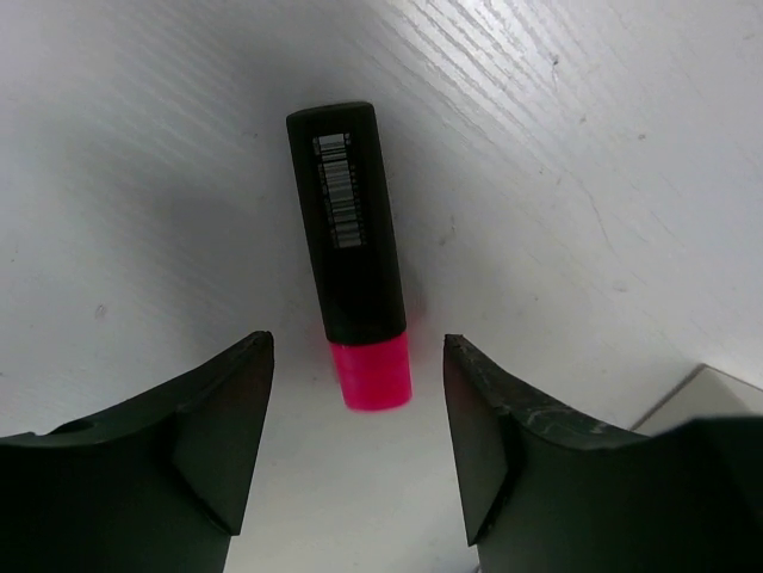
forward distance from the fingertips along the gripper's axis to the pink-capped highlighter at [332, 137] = 1.2 inches.
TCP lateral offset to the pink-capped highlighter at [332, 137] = 0.2 inches left.
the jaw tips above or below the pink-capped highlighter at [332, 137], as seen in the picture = Below.
